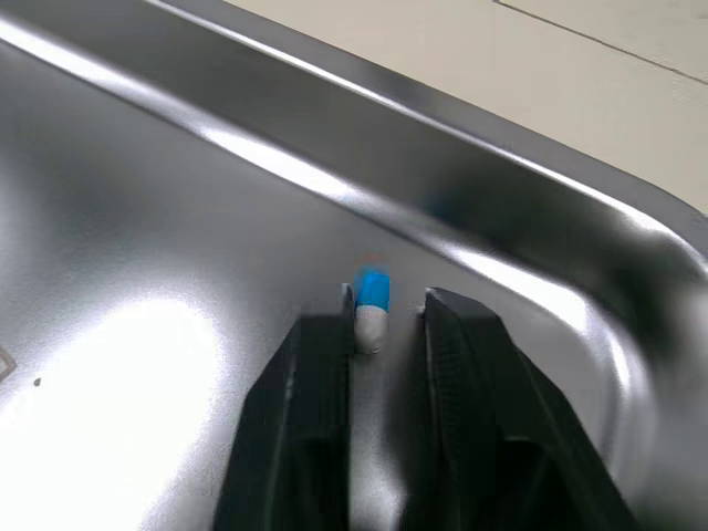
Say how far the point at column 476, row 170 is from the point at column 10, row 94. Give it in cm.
14.4 centimetres
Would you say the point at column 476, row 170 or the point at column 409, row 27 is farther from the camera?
the point at column 409, row 27
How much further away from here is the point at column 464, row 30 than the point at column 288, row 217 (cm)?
5.0 centimetres
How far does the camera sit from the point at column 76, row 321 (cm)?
10.1 centimetres
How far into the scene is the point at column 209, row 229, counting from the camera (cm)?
11.4 centimetres
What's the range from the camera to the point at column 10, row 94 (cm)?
13.3 centimetres
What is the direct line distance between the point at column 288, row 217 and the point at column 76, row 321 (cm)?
5.7 centimetres
